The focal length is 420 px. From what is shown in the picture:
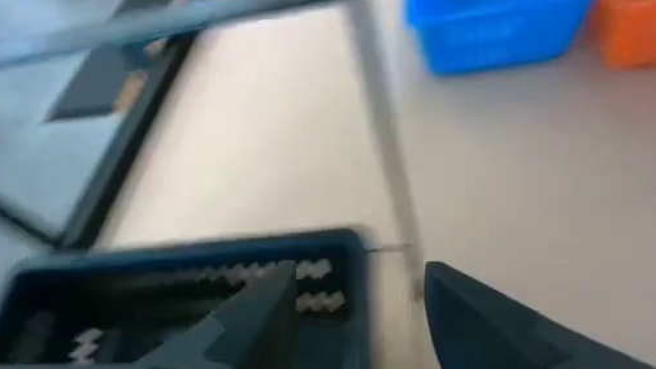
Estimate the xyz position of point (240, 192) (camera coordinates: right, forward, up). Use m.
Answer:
(-0.062, 0.301, -0.006)

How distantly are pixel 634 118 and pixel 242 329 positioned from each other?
10.55 inches

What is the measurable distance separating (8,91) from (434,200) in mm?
2831

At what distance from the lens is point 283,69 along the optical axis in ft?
1.19

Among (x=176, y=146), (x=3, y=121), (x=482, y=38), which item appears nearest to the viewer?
(x=482, y=38)

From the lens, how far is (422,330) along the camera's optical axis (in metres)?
0.21

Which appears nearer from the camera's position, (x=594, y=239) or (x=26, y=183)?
(x=594, y=239)

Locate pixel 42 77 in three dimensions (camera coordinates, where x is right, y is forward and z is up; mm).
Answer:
(-1577, 2310, 590)

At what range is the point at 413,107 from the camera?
11.76 inches

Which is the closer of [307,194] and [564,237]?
[564,237]

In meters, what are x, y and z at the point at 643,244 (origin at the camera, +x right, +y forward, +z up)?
(0.155, 0.206, -0.030)

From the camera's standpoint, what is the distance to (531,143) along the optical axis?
256 mm

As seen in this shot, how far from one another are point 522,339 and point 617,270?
178 mm

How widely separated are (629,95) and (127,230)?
347 mm

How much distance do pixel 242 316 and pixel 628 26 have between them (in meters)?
0.28

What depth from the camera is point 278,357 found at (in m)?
0.08

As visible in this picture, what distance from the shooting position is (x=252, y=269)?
16.3 cm

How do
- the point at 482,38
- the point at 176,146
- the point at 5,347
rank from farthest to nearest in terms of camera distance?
the point at 176,146
the point at 482,38
the point at 5,347

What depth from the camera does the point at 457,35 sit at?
27.9 centimetres

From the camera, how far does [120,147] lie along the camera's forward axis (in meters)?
0.34

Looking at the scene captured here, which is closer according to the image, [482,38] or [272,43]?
[482,38]

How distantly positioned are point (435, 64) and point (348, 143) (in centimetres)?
8.2

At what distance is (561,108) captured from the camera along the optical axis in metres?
0.26
